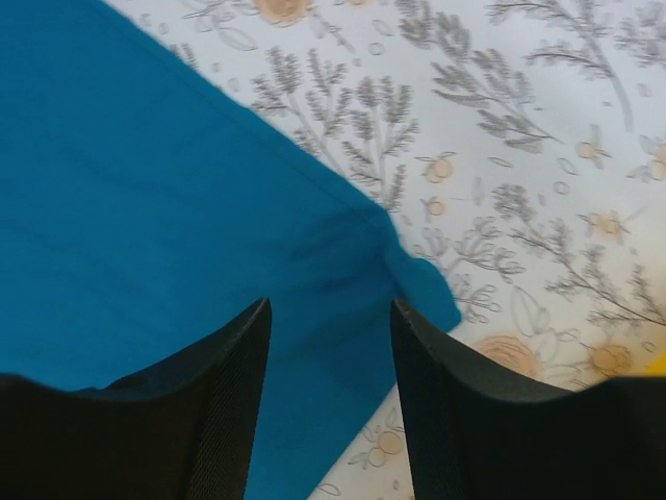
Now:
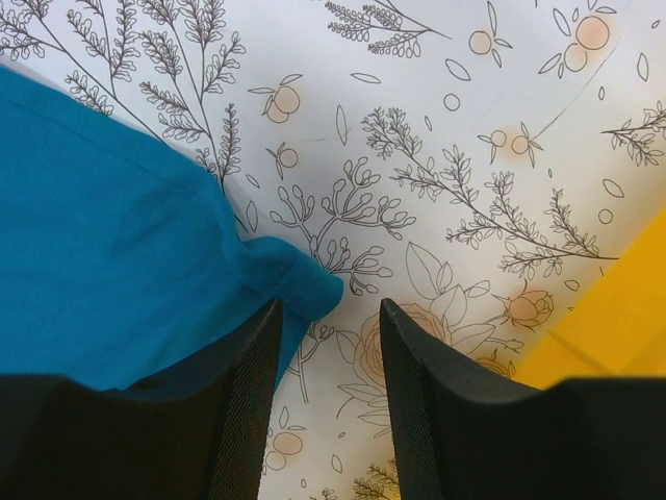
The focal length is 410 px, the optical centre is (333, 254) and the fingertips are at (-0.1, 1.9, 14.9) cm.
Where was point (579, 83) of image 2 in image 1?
[659, 189]
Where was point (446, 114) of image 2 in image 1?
[556, 195]
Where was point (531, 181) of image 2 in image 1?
[617, 255]
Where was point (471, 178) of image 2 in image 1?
[571, 245]
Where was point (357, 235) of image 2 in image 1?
[477, 274]
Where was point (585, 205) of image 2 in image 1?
[662, 282]
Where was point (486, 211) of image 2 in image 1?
[580, 273]
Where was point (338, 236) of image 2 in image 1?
[462, 272]
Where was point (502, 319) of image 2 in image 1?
[586, 365]
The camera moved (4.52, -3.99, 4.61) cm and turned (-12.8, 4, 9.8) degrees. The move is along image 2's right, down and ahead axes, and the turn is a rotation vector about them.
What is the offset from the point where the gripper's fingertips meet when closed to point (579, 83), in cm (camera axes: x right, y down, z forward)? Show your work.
Same point in image 1: (659, 189)
Lens distortion: small
With the camera's turn undone = (659, 189) rotated by (12.8, -4, -9.8) degrees = (614, 41)
Shift in y = 41 - 83 = -42 px
Pixels from centre = 41 - 254 = -213 px
Depth = (focal length * move down - pixels from centre * move ahead) / shift = (410 * (-3.99) - (-213) * 4.61) / (-42) = (-1635.9 - (-981.93)) / (-42) = -653.97 / (-42) = 15.6 cm
Right of the camera = (x - centre x) * depth / focal length = (579 - 333) * 15.6 / 410 = 9.4 cm
Down from the camera = (y - centre y) * depth / focal length = (83 - 254) * 15.6 / 410 = -6.5 cm
Offset = (right, down, depth) - fingertips = (9.4, -6.5, 15.6) - (-0.1, 1.9, 14.9) = (9.5, -8.4, 0.7) cm
Between the fingers? no
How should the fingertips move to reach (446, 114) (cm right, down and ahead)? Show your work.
Same point in image 1: (556, 195)
Lens distortion: small
With the camera's turn undone = (556, 195) rotated by (12.8, -4, -9.8) degrees = (513, 64)
Shift in x = 513 - 446 = 67 px
Pixels from centre = 513 - 333 = 180 px
Depth = (focal length * move right - pixels from centre * move ahead) / shift = (410 * 4.52 - 180 * 4.61) / 67 = (1853.2 - 829.8) / 67 = 1023.4 / 67 = 15.3 cm
Right of the camera = (x - centre x) * depth / focal length = (446 - 333) * 15.3 / 410 = 4.2 cm
Down from the camera = (y - centre y) * depth / focal length = (114 - 254) * 15.3 / 410 = -5.2 cm
Offset = (right, down, depth) - fingertips = (4.2, -5.2, 15.3) - (-0.1, 1.9, 14.9) = (4.3, -7.1, 0.4) cm
Between the fingers? no
